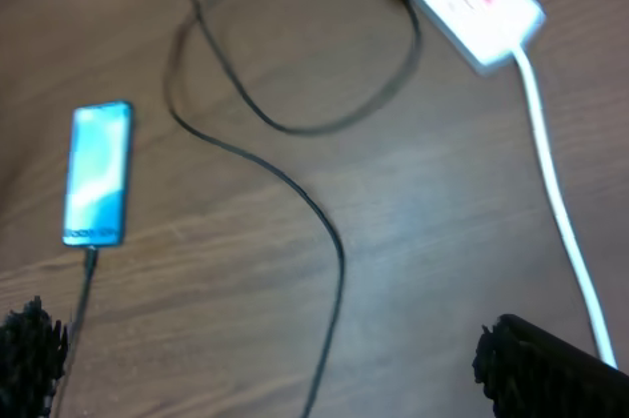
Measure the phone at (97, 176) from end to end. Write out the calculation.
True size ≈ 15.9 cm
Endpoints: (92, 246), (103, 104)
Size in pixels = √((103 − 92)² + (246 − 104)²) = 142 px
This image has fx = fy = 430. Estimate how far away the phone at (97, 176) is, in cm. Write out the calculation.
Depth = focal length × true size ÷ size in pixels = 430 × 15.9 ÷ 142 = 48.1 cm
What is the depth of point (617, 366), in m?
0.30
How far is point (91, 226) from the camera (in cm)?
45.9
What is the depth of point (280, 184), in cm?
40.9
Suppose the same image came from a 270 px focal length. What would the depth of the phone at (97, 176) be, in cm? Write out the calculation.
Depth = focal length × true size ÷ size in pixels = 270 × 15.9 ÷ 142 = 30.2 cm
